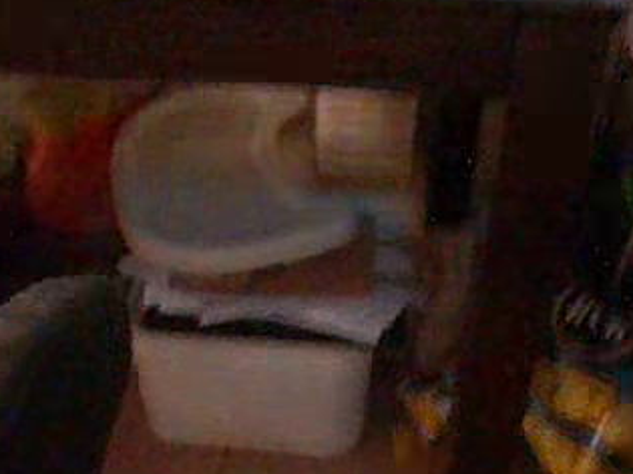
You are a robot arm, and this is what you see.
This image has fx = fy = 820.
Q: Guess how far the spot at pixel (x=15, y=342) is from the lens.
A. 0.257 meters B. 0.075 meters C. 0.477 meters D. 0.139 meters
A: B
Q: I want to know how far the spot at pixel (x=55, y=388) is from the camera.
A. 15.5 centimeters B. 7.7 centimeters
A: B
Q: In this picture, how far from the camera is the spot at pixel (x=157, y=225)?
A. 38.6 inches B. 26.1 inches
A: A
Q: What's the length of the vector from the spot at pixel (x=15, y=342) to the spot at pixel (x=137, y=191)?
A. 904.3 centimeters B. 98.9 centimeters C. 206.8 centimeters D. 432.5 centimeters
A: B
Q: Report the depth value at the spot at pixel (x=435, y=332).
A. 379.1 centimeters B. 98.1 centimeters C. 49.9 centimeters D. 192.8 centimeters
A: B
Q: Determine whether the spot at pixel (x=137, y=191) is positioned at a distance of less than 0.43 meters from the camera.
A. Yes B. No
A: B
